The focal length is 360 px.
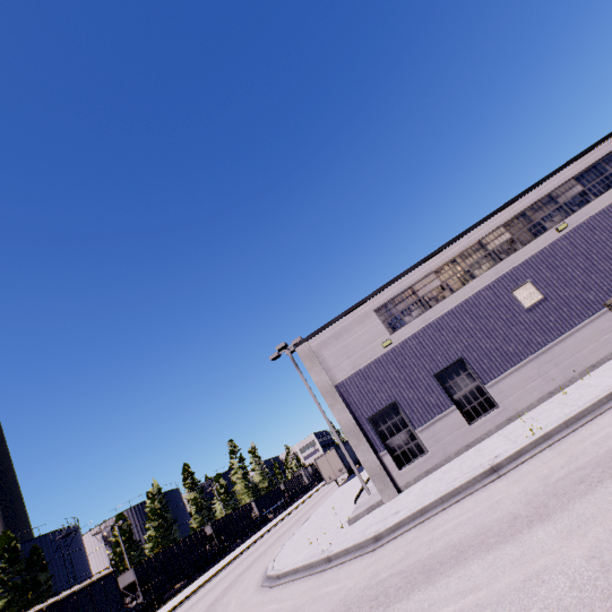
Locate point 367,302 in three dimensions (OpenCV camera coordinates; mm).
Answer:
(3020, -142, 17432)

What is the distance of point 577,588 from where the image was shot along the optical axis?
4234 mm

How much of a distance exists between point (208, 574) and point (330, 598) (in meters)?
33.8

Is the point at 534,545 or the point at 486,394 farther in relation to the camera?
the point at 486,394

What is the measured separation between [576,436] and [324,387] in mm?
9840

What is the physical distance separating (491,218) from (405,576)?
592 inches

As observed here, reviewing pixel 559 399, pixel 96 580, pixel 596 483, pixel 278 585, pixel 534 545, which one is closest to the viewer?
pixel 534 545

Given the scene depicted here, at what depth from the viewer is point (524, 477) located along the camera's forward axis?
870cm

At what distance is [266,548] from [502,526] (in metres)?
27.1

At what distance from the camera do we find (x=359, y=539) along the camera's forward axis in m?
11.9

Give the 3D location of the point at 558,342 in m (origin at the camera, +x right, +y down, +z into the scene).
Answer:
(10.62, 1.54, 14.60)

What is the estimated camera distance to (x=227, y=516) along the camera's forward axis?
167 feet

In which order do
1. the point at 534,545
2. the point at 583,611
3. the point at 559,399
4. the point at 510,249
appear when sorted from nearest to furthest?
the point at 583,611 → the point at 534,545 → the point at 559,399 → the point at 510,249

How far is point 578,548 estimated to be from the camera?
16.2 ft

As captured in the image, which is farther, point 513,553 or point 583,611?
point 513,553

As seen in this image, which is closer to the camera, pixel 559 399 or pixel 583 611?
pixel 583 611

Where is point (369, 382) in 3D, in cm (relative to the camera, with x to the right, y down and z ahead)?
(294, 353, 1639)

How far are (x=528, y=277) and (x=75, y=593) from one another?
3845cm

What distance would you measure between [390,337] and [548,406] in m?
6.65

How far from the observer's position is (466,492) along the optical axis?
33.4ft

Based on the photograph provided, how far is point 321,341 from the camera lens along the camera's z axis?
17.6 m

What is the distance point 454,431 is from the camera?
14867 mm

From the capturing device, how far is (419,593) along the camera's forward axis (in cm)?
662
